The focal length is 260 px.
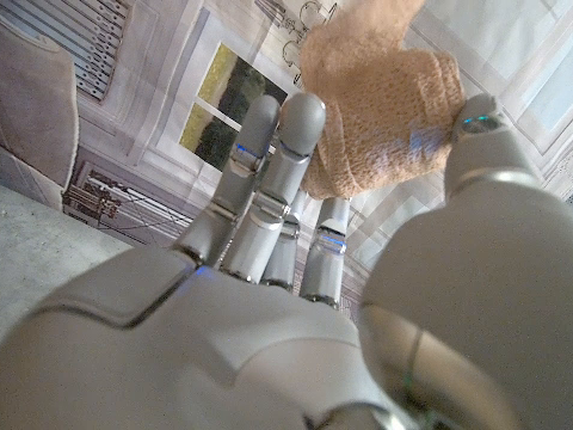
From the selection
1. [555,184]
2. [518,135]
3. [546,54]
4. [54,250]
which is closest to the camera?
[546,54]

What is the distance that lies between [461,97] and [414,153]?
0.93 inches

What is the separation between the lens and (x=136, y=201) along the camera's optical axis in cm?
47.4

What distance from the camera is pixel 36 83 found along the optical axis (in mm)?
403

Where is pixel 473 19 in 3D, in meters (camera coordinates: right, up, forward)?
(0.250, 0.240, 0.357)

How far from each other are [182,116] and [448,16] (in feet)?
1.350

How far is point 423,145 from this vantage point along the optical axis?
0.345ft

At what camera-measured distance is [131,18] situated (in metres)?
0.392

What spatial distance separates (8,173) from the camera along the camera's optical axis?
437 millimetres

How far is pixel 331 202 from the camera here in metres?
0.139

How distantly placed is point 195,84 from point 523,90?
1.604ft

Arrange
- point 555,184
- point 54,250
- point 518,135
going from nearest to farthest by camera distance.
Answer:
point 518,135
point 555,184
point 54,250

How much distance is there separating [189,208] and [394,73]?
45.4cm

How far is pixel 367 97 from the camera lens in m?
0.110

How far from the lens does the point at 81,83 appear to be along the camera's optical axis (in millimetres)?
420

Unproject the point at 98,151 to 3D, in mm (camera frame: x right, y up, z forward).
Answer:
(-307, 96, 444)

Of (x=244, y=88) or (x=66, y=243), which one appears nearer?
(x=244, y=88)

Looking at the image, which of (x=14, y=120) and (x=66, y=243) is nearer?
(x=14, y=120)

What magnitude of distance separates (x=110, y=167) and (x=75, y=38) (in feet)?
0.564

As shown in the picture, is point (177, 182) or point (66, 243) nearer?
point (177, 182)

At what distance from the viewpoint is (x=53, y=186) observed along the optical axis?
44.6cm

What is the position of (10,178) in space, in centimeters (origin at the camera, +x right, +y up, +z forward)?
(-44.7, 5.4, 44.1)

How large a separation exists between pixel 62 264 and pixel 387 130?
1.990 ft
